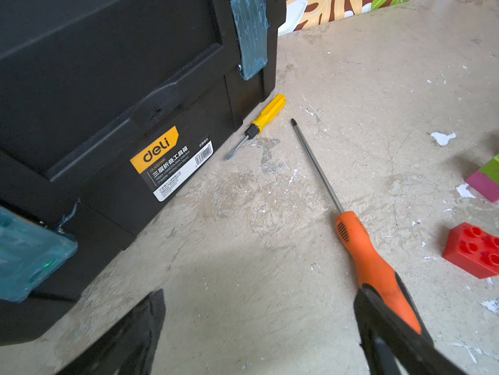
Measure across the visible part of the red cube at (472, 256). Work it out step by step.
Real size: about 3.6 cm
Edge pixels: (466, 270), (485, 232)
Size in pixels = sqrt((485 - 466)^2 + (270 - 232)^2) = 42 px
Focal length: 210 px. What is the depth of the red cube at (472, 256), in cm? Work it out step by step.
Depth = focal length * real size / size in pixels = 210 * 3.6 / 42 = 18.0 cm
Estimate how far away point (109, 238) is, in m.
0.189
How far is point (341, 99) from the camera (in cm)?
31.4
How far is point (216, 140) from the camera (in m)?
0.260
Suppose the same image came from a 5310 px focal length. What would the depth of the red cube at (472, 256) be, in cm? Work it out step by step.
Depth = focal length * real size / size in pixels = 5310 * 3.6 / 42 = 455.1 cm
